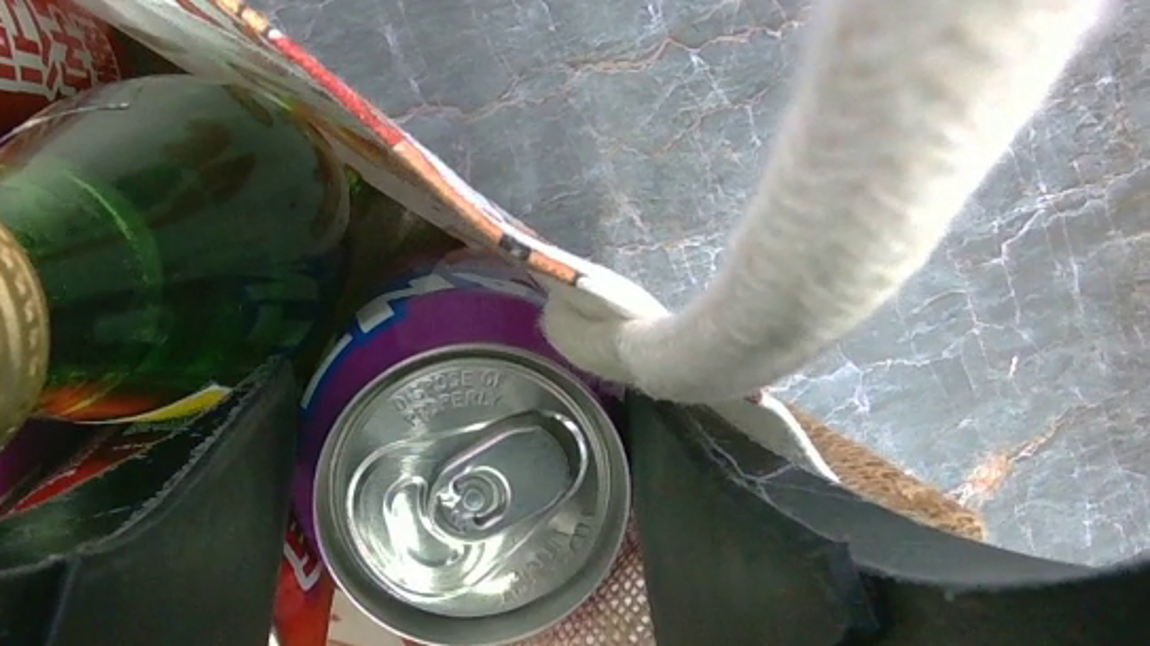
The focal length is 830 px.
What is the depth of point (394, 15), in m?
0.23
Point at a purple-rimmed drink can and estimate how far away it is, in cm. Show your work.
Pixel: (460, 492)
Edges: (354, 319), (566, 615)
Size in the image = √((566 - 354)² + (615 - 319)²) = 364 px
Actual size ≈ 6.2 cm
Depth = focal length · actual size / size in the image = 830 · 6.2 / 364 = 14.1 cm
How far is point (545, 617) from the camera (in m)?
0.14
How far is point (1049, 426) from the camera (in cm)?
27.0
